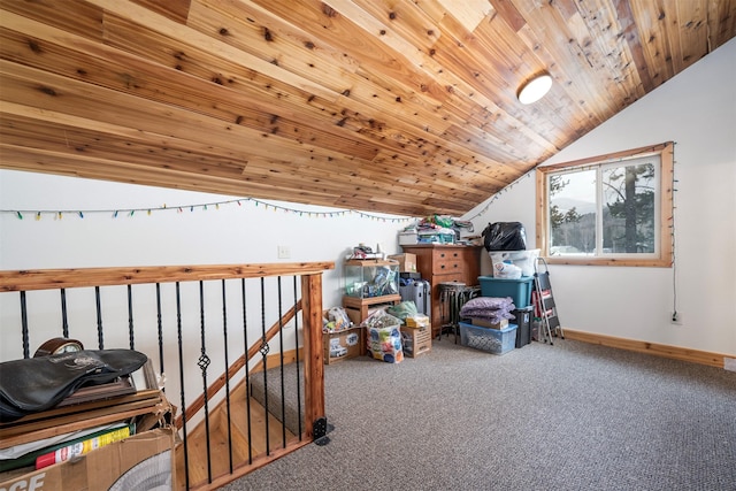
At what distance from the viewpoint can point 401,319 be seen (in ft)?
9.83

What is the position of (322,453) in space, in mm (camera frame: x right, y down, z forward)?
(-237, 1088, 1578)

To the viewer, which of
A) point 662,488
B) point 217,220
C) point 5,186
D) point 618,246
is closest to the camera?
point 662,488

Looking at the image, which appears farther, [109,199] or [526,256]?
[526,256]

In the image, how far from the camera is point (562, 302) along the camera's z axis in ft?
11.4

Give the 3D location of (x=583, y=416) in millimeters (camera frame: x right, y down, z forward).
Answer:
(1319, 1048, 1847)

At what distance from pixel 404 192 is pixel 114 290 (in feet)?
8.62

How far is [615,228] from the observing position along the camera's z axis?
3.22m

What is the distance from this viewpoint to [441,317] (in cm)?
361

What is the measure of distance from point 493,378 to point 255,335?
2063 millimetres

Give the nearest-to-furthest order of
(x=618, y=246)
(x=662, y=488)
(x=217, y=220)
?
(x=662, y=488) → (x=217, y=220) → (x=618, y=246)

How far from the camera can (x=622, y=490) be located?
129 centimetres

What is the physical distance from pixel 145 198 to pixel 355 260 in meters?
1.80

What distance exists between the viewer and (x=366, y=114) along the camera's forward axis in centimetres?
205

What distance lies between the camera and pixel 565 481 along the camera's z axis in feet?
4.42

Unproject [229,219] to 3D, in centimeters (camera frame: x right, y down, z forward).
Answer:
(-118, -23, 257)

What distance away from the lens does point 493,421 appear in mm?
1802

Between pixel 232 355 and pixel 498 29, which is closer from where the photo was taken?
pixel 498 29

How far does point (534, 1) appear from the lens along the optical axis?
5.44ft

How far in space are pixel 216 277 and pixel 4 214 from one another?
59.7 inches

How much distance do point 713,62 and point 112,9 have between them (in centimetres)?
429

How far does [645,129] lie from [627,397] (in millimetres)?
2539
